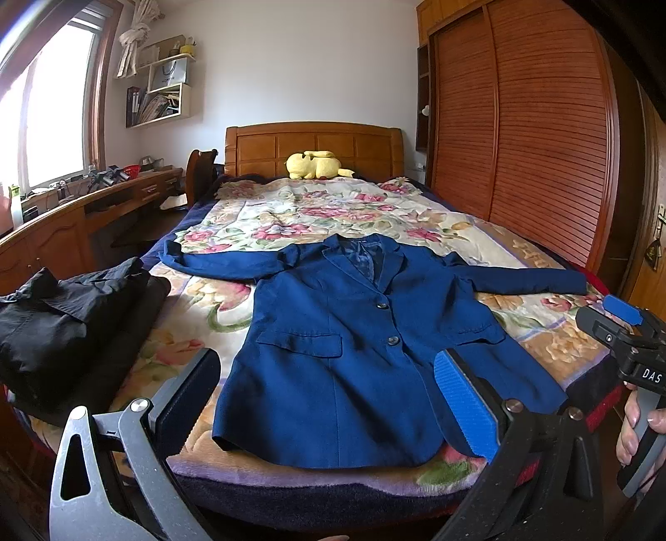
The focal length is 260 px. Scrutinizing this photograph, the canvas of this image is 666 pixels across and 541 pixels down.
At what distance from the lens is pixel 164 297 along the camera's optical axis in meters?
0.451

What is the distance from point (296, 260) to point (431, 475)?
0.519 metres

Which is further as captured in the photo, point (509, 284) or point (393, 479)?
point (509, 284)

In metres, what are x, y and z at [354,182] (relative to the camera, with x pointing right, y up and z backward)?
(0.172, 0.618, -1.548)

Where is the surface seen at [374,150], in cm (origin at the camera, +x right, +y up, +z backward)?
(36.0, 99.1, -176.7)

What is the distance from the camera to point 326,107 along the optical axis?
5.375 ft

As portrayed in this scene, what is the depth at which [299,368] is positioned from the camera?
316 mm

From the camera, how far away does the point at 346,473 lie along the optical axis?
194 mm

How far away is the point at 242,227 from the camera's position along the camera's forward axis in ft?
2.968

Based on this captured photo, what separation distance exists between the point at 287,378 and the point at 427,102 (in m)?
2.065

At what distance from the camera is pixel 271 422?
238 mm

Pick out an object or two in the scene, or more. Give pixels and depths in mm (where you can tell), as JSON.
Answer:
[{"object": "slatted wooden wardrobe", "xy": [541, 137]}, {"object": "long wooden desk", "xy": [83, 208]}, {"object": "dark blue jacket", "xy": [354, 354], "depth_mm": 337}, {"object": "wide bed", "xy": [491, 233], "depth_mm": 764}, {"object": "yellow soft toy", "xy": [316, 165], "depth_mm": 1570}]

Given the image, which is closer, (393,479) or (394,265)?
(393,479)

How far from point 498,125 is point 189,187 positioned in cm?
159.2

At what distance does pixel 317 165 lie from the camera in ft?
5.146

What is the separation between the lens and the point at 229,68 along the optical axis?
136.6 centimetres

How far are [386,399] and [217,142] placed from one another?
2.051 m

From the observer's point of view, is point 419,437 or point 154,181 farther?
point 154,181
